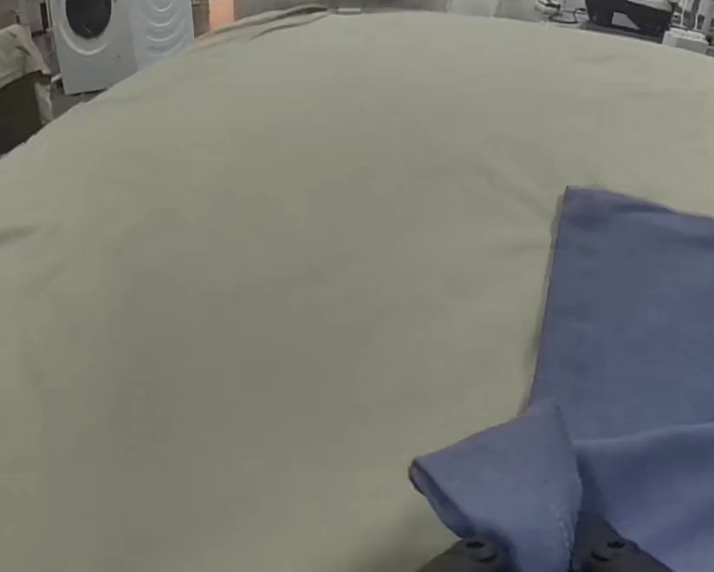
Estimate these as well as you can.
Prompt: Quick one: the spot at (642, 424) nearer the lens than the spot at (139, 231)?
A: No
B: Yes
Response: B

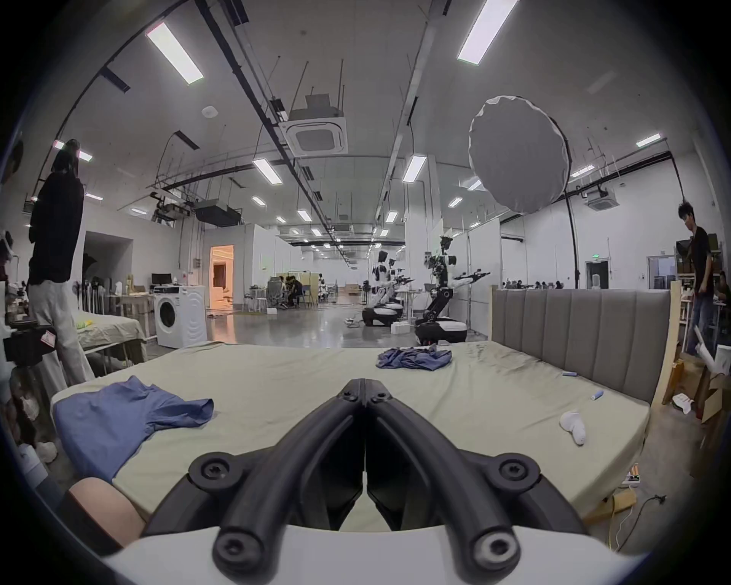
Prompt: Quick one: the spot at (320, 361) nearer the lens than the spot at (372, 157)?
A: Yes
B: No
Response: A

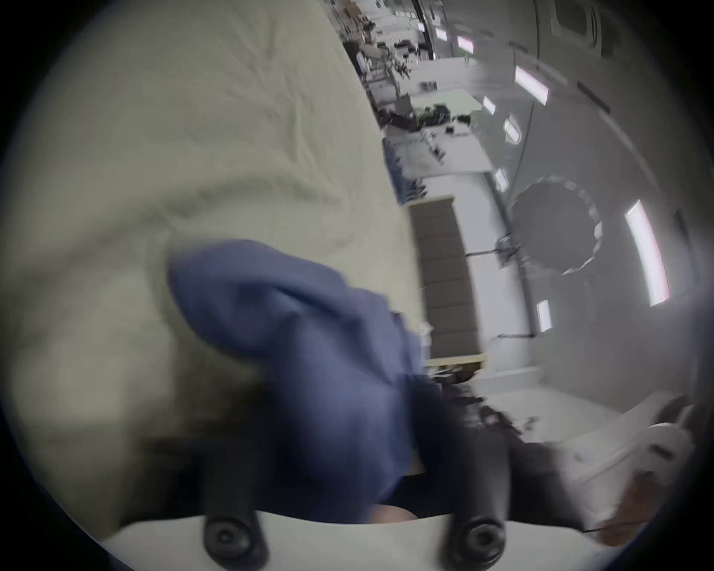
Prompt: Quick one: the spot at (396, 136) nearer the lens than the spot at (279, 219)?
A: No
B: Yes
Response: A

